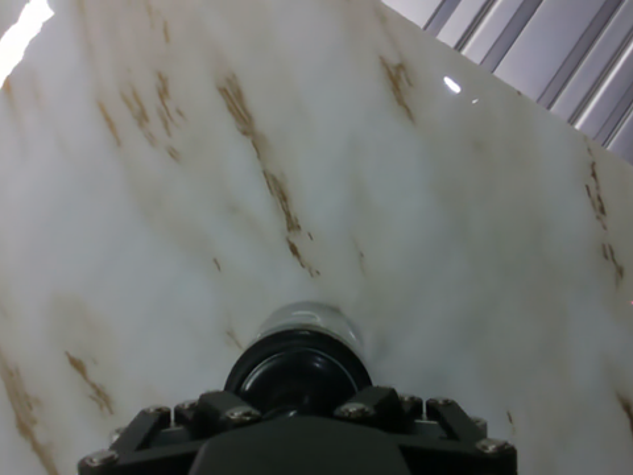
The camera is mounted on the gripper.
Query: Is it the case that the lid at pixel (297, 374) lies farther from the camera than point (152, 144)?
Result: No.
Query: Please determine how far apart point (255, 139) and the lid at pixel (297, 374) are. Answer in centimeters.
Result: 17.3
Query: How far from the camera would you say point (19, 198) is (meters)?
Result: 0.355
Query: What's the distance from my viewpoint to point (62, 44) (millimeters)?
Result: 355
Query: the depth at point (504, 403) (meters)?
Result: 0.355
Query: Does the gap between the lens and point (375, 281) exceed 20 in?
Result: No.
